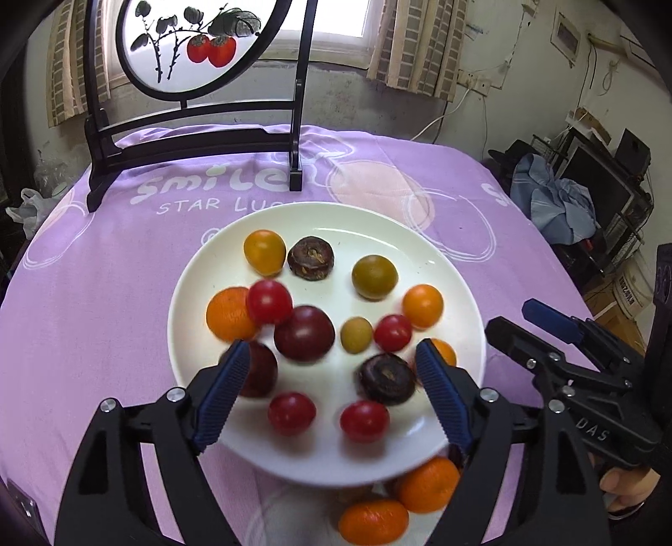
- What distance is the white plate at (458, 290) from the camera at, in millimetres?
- Roughly 229 mm.
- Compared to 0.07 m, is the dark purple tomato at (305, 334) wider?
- No
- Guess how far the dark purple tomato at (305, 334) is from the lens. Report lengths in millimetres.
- The camera is 168 mm from the dark purple tomato at (305, 334).
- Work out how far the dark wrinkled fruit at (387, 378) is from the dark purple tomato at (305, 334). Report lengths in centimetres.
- About 6.4 cm apart.
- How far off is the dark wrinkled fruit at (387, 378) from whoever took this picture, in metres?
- The camera is 0.165 m from the dark wrinkled fruit at (387, 378).
